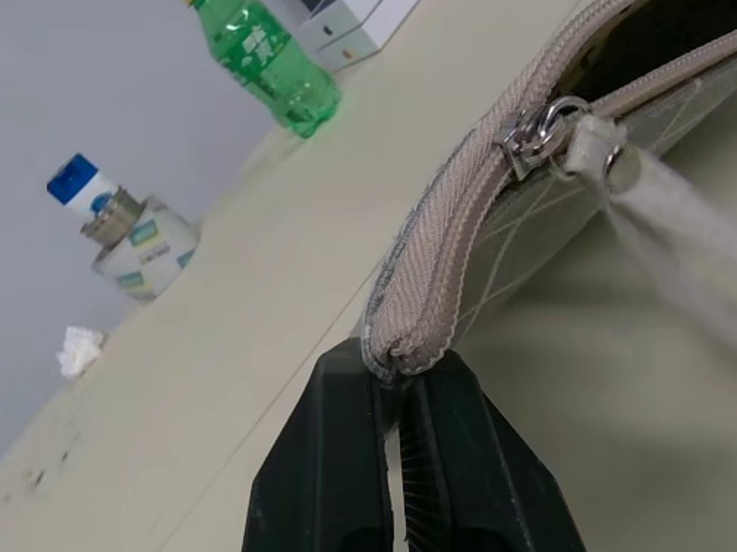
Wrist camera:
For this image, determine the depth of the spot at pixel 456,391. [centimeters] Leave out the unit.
7.3
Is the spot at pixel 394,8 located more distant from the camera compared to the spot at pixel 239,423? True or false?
true
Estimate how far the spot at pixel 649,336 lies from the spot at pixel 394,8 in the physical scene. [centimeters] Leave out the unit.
44.2
